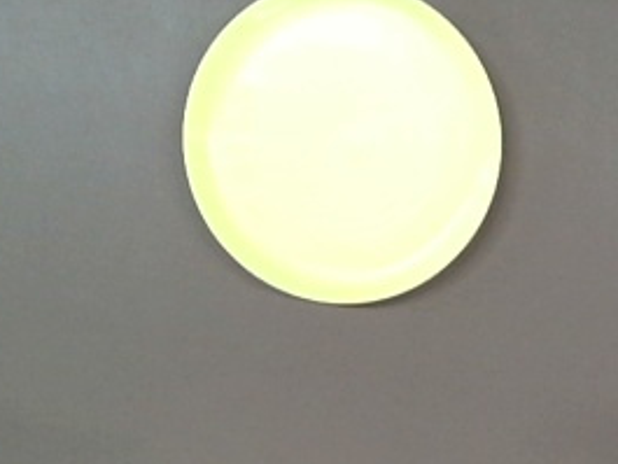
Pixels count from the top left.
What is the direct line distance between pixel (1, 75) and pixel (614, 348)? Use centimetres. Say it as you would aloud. Forty-one centimetres
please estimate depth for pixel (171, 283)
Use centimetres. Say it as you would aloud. Fifty-eight centimetres
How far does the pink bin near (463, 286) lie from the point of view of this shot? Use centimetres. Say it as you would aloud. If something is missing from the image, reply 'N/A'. N/A
